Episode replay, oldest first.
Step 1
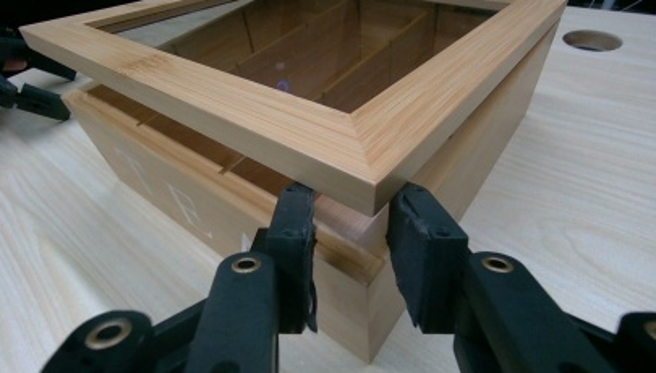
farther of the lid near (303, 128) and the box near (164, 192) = box
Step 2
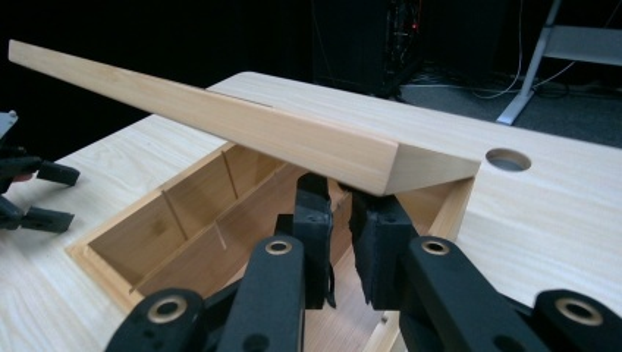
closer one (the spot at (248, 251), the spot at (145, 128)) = spot at (248, 251)
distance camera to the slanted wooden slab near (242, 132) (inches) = 4
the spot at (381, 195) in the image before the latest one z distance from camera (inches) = 3
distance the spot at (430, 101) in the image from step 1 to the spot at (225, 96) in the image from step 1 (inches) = 3
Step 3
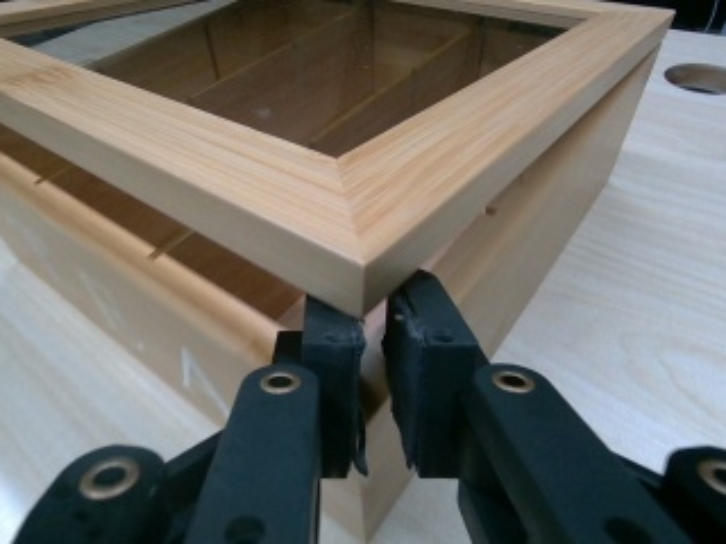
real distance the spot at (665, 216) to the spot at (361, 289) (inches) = 9
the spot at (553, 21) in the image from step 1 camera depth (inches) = 8
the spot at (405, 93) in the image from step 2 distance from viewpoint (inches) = 80
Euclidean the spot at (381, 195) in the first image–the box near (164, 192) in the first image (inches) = 6
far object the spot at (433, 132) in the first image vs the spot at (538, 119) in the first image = spot at (538, 119) in the first image
